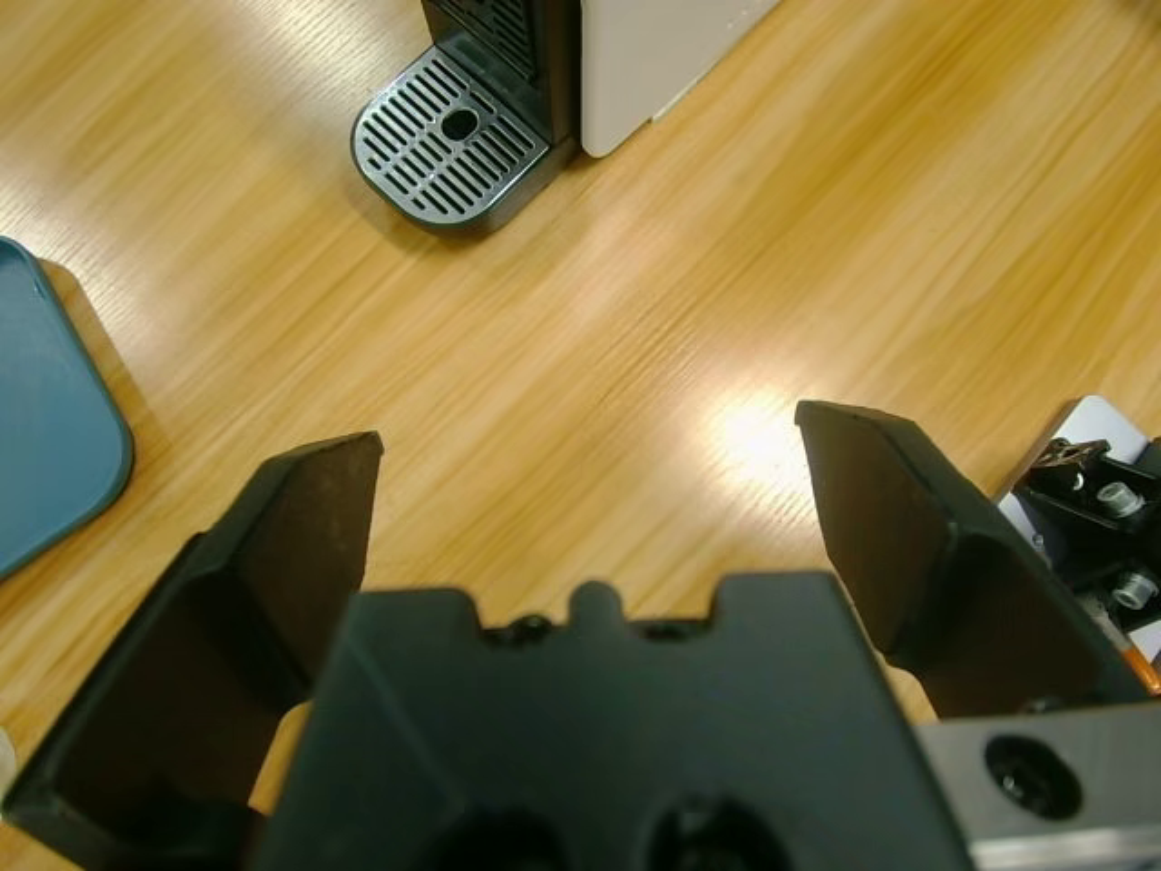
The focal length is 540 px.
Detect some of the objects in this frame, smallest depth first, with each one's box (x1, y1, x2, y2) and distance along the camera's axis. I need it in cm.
black coffee machine: [352, 0, 580, 234], 26.6 cm
blue tray: [0, 236, 132, 577], 26.8 cm

